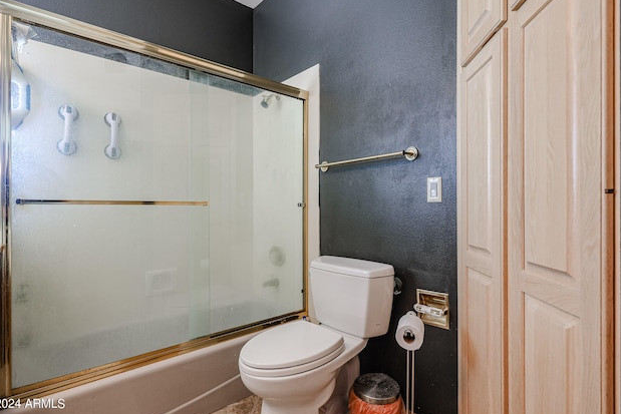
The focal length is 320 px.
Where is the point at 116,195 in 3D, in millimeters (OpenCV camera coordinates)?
(-953, -54, 1605)

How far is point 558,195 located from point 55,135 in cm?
184

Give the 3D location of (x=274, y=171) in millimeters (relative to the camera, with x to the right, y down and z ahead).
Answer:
(-238, -232, 2145)

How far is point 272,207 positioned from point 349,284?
2.71ft

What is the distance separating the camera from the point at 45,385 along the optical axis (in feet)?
4.38

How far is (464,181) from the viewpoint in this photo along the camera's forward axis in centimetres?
128

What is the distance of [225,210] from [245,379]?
0.98 metres

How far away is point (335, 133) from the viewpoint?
6.43 ft

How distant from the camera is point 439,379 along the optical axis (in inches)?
56.5

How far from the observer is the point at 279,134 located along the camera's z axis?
2156mm

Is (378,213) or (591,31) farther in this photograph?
(378,213)

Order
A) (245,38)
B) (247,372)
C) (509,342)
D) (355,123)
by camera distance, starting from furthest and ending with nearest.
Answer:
(245,38), (355,123), (247,372), (509,342)

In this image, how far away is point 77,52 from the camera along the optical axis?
1.44 metres

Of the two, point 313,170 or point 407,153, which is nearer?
point 407,153

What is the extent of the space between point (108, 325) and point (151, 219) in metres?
0.55

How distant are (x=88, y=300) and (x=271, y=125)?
1.40 metres

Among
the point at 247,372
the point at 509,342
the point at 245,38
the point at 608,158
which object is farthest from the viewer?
the point at 245,38

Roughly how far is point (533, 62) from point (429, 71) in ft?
2.21

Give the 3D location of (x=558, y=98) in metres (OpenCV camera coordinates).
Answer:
(0.58, -0.25, 0.75)

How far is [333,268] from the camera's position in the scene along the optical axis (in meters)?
1.64

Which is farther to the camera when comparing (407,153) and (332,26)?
(332,26)

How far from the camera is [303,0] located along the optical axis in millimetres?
2189

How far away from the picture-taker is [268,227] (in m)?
2.15
